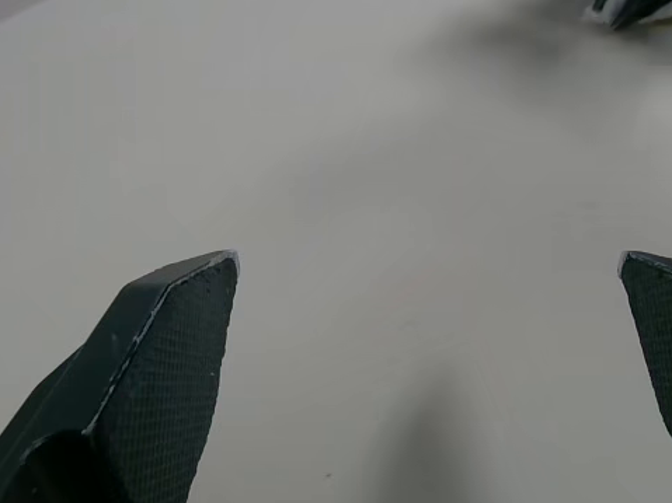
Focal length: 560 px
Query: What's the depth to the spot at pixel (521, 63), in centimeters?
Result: I'd estimate 25.1 centimeters.
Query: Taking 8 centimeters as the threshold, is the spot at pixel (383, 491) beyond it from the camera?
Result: Yes.
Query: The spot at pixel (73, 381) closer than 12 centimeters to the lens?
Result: Yes.
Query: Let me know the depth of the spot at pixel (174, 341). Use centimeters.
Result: 7.6 centimeters or so.
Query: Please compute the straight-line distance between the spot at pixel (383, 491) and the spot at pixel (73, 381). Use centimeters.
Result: It's about 8.8 centimeters.
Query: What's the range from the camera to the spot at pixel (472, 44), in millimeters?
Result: Roughly 269 millimeters from the viewpoint.
